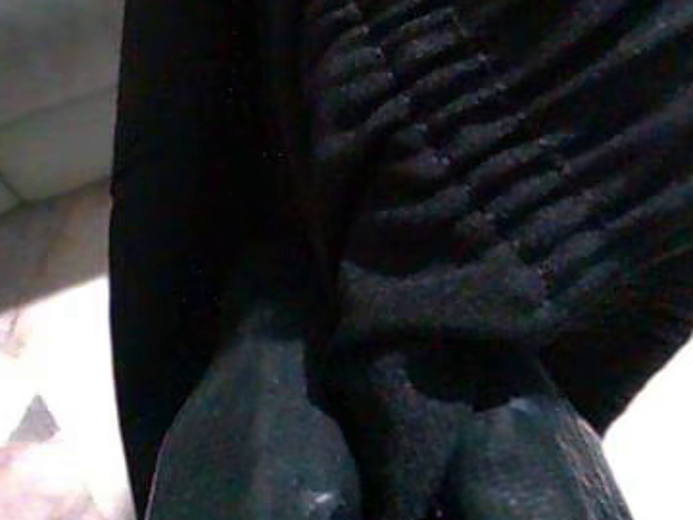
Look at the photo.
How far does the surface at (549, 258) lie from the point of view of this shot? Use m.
0.06 m
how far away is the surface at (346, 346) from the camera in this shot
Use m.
0.06 m
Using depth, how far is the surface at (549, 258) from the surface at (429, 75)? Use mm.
18 mm
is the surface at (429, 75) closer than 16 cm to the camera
yes
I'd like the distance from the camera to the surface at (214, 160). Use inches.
4 in
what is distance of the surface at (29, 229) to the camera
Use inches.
35 in
